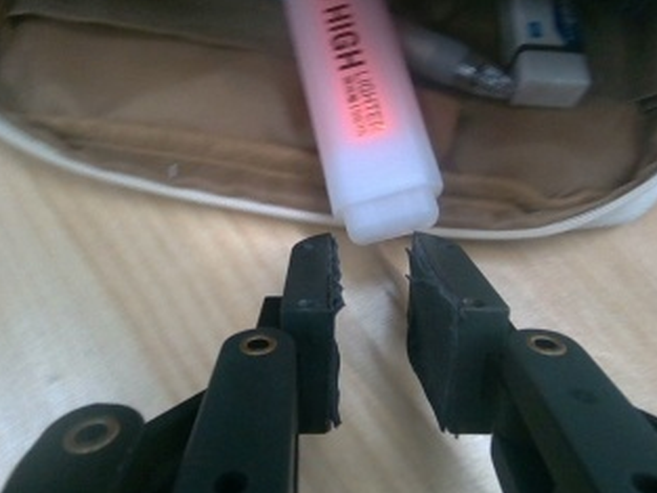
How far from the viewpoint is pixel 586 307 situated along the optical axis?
116 mm

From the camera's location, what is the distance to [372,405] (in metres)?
0.109

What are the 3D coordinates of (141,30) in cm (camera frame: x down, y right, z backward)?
(-6.8, -5.9, -14.3)

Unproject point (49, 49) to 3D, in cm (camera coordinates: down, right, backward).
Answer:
(-6.2, -8.7, -14.3)

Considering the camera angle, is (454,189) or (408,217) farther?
(454,189)

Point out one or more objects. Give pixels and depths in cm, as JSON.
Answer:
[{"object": "white block", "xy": [546, 61], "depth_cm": 12.5}, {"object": "silver pen", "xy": [446, 57], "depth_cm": 12.5}, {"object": "pink highlighter", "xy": [362, 110], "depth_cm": 11.2}]

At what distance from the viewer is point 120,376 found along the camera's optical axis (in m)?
0.113

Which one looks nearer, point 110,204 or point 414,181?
point 414,181

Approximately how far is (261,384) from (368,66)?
0.086 meters

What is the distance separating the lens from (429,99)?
0.126 meters

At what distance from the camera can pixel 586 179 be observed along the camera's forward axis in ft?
0.397

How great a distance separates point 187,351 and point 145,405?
16mm

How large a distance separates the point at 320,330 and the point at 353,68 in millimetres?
72

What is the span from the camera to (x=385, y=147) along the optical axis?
0.360ft

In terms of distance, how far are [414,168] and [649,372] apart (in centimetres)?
7.6

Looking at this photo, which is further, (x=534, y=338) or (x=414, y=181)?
(x=414, y=181)

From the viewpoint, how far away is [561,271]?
0.392ft

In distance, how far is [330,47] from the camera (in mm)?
117
